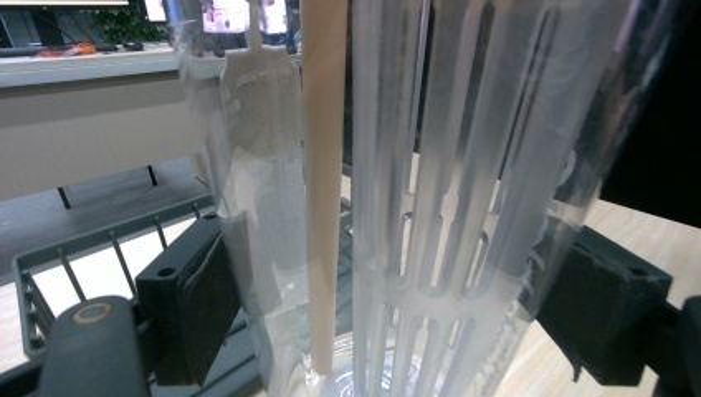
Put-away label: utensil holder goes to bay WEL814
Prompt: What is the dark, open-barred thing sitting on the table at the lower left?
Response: A dish rack or basket

Prompt: How much distance separates the camera from the spot at (118,28)?
Response: 190 cm

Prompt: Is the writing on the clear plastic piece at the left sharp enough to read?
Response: No, it is too faint and blurry to make out.

Prompt: Which sits closer to the camera, the spot at (156,141) or the spot at (225,359), in this frame?
Response: The spot at (225,359)

Prompt: Is the rack near (70,277) out past 50 cm from the camera? (yes/no)
Response: No

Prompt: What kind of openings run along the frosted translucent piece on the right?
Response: It has long, narrow vertical slots with rounded ends.

Prompt: Depth to the spot at (586,286), please.
Response: 7 cm

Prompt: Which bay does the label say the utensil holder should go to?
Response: The label says it should go to bay WEL814.

